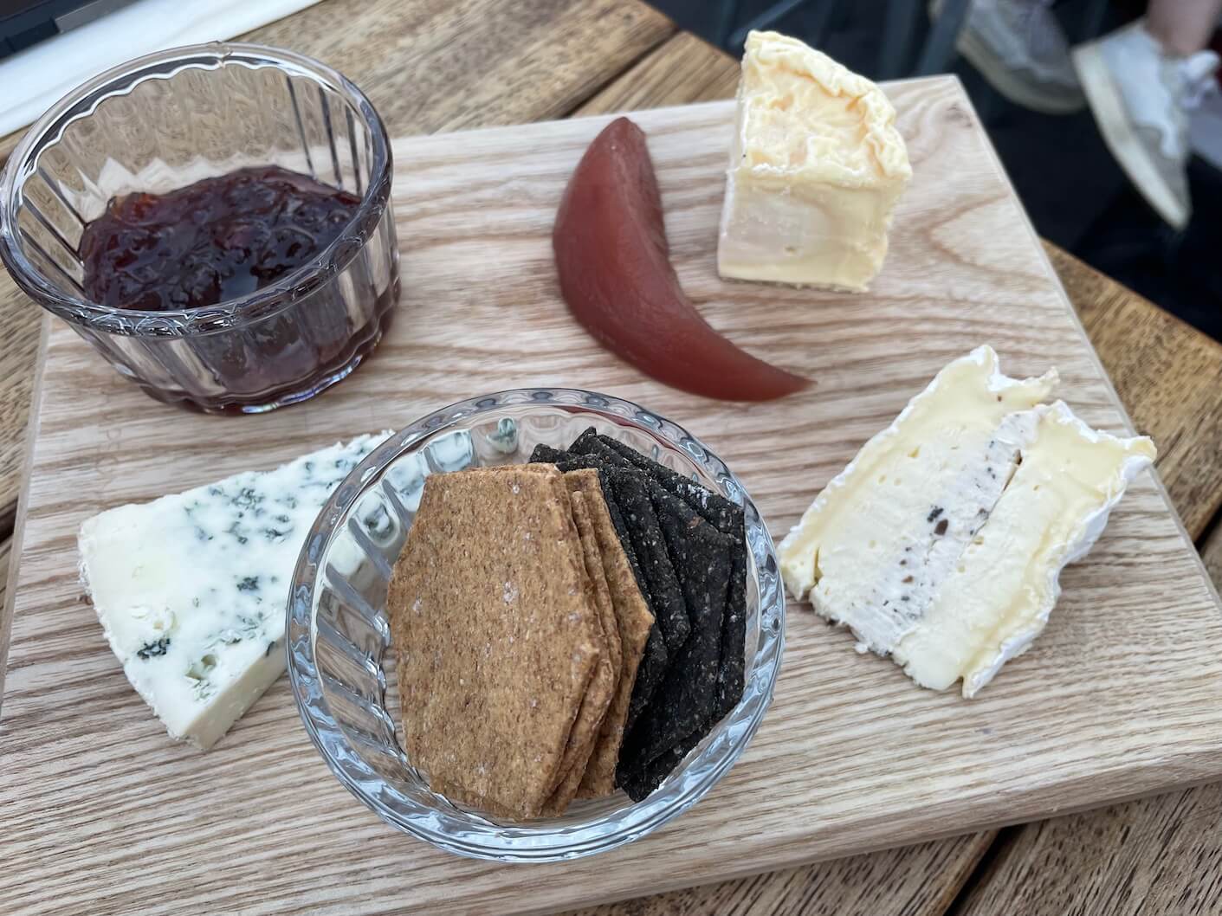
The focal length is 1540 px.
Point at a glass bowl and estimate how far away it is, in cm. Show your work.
Position in the image: (360, 623)
Edges: (287, 645), (779, 590)
Span in pixels = √((779 - 287)² + (645 - 590)²) = 495 px
True span ≈ 9.9 cm
Depth = focal length · true span / span in pixels = 1540 · 9.9 / 495 = 30.8 cm
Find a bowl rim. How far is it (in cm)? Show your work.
Position in the image: (531, 835)
Edges: (285, 648), (784, 645)
Span in pixels = √((784 - 285)² + (648 - 645)²) = 499 px
True span ≈ 9.5 cm
Depth = focal length · true span / span in pixels = 1540 · 9.5 / 499 = 29.3 cm
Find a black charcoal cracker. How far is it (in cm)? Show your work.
Position in the image: (699, 650)
Edges: (636, 779), (701, 518)
Span in pixels = √((701 - 636)² + (779 - 518)²) = 269 px
True span ≈ 5.0 cm
Depth = focal length · true span / span in pixels = 1540 · 5.0 / 269 = 28.6 cm
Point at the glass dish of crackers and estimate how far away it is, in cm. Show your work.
Position in the image: (537, 627)
Edges: (298, 704), (772, 550)
Span in pixels = √((772 - 298)² + (704 - 550)²) = 498 px
True span ≈ 9.4 cm
Depth = focal length · true span / span in pixels = 1540 · 9.4 / 498 = 29.1 cm
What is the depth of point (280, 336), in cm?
33.9
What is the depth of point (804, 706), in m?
0.325
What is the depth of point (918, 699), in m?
0.326
